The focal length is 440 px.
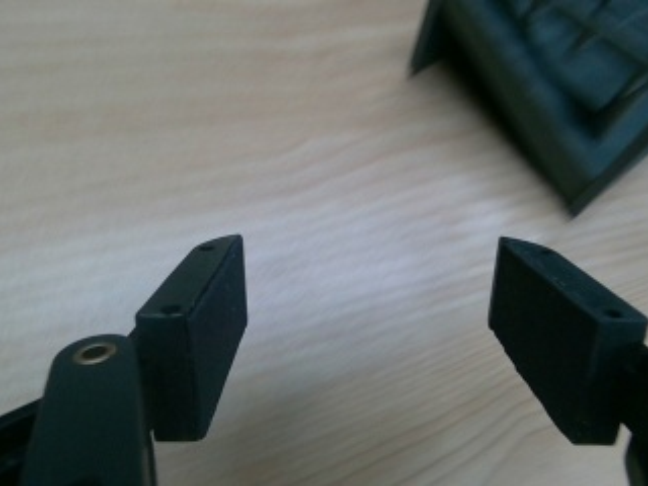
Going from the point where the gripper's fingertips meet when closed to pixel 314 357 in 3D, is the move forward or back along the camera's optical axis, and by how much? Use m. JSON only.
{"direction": "forward", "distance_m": 0.021}

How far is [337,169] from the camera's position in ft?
0.56

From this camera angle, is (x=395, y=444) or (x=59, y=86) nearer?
(x=395, y=444)

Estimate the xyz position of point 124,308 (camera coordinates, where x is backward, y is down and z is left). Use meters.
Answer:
(-0.135, 0.020, 0.061)

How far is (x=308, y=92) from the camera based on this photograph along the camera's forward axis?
0.19 metres

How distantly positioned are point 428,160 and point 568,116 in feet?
0.17

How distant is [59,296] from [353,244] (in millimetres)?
95

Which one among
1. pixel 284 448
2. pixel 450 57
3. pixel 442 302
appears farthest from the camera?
pixel 450 57

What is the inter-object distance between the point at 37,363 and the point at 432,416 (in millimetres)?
115

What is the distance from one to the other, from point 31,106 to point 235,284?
0.13 m

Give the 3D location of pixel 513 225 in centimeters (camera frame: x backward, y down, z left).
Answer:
(-16.5, -0.7, -7.2)

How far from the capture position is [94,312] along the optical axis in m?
0.13

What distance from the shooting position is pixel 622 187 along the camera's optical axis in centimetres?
18.1

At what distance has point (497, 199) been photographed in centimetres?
17.0

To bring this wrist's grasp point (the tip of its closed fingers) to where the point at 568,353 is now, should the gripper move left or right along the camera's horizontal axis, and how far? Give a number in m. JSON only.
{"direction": "right", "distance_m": 0.031}

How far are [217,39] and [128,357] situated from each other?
0.17 metres

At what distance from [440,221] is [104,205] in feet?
0.39

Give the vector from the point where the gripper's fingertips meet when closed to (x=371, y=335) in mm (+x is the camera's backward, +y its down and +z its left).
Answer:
(-26, 22, -4)

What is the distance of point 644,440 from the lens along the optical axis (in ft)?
0.21

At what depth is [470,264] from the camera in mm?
156

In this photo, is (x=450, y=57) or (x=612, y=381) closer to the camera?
(x=612, y=381)

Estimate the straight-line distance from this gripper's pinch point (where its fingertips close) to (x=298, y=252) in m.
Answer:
0.04

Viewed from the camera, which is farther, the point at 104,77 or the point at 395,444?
the point at 104,77

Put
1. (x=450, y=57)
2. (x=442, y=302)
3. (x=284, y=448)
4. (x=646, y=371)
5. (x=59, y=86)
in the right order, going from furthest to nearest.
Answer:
(x=450, y=57)
(x=59, y=86)
(x=442, y=302)
(x=284, y=448)
(x=646, y=371)

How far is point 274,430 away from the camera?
12.4cm

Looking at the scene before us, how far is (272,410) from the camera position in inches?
4.96

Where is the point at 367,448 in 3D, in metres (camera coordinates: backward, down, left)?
(-0.124, 0.058, -0.012)
